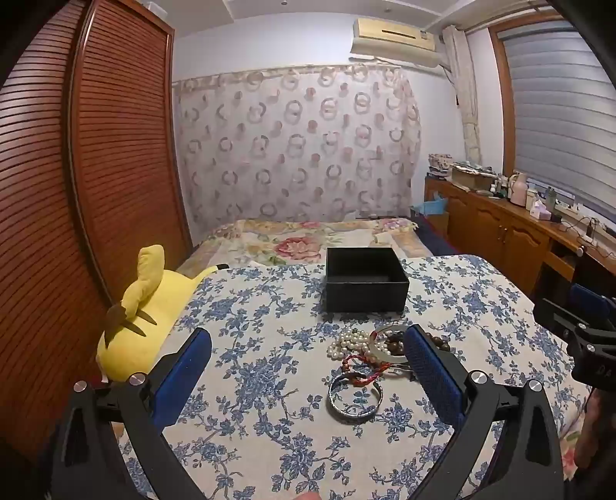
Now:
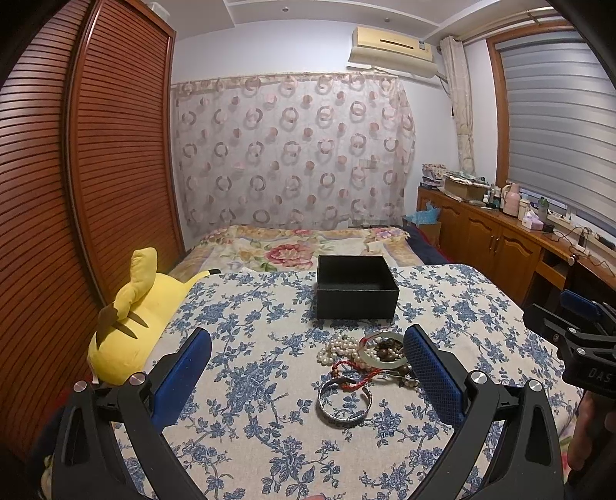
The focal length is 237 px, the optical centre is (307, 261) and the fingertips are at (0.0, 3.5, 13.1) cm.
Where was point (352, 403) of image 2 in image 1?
[363, 398]
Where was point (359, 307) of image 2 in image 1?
[368, 299]
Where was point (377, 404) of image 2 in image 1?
[387, 399]
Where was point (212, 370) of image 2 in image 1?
[221, 367]
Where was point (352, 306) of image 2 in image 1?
[361, 299]
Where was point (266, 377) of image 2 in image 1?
[275, 373]
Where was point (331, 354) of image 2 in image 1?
[341, 349]
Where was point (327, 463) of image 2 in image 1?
[337, 459]
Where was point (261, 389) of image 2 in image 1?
[271, 385]
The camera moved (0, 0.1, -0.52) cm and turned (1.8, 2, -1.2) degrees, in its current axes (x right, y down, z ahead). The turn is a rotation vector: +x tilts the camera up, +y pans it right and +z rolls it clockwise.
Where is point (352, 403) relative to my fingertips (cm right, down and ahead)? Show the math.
Same point in image 1: (363, 398)
Lens distortion: too large to triangulate
Depth by eye ≈ 23.4 cm
Right of the camera ≈ 5.2 cm
Down from the camera ≈ 16.3 cm
From the fingertips = (right, down, depth) - fingertips = (5.2, 16.3, 23.4) - (0.0, 3.5, 13.1) = (5.2, 12.8, 10.3) cm
Between the fingers? no
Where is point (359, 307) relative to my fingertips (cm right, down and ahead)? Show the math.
Same point in image 1: (368, 299)
Lens distortion: small
Corrected for the turn = (368, 299) rotated by (-1.8, -2, 1.2) degrees = (359, 308)
Parallax in y = 308 - 307 = 1 px, too small to triangulate
Depth by eye ≈ 36.2 cm
Right of the camera ≈ 8.2 cm
Down from the camera ≈ 7.1 cm
From the fingertips = (right, down, depth) - fingertips = (8.2, 7.1, 36.2) - (0.0, 3.5, 13.1) = (8.2, 3.6, 23.1) cm
Between the fingers? no
